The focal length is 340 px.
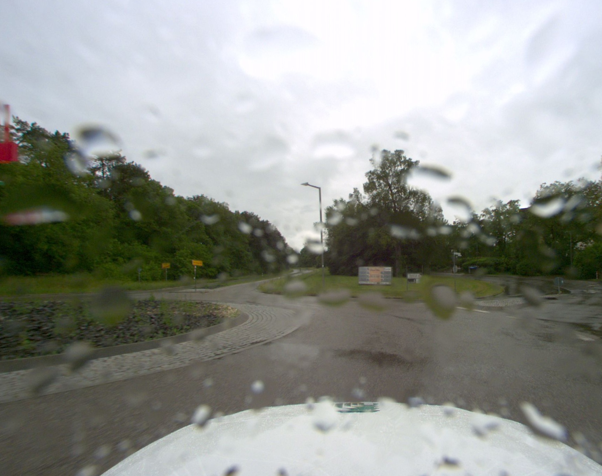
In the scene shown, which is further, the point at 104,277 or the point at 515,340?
the point at 104,277

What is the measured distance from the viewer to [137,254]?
4890cm

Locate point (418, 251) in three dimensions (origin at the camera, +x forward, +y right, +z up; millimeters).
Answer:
(57958, 21095, -2311)

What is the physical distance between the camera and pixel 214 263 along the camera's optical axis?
65.8 metres

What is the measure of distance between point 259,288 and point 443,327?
81.4ft

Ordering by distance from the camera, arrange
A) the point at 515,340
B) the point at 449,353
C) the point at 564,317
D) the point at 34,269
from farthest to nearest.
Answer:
1. the point at 34,269
2. the point at 564,317
3. the point at 515,340
4. the point at 449,353

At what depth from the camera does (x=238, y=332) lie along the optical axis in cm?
918

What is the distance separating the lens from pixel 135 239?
54534mm

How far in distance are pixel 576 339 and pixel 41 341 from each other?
11.6m

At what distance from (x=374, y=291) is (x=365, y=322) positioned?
16.8 m

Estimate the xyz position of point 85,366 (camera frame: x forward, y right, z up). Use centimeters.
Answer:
(594, -350, -212)

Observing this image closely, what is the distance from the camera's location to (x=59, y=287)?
29202 mm

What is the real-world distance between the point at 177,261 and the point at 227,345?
49.9m

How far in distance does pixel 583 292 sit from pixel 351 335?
23.6 meters

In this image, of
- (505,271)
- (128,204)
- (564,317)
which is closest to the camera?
(564,317)

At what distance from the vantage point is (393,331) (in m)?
8.78

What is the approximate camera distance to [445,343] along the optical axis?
277 inches

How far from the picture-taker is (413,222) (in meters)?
53.5

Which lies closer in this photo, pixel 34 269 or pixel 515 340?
pixel 515 340

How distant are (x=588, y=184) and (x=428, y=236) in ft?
112

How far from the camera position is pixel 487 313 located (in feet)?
38.5

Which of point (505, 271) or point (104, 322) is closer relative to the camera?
point (104, 322)

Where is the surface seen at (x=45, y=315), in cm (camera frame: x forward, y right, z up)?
(957, -648, -203)
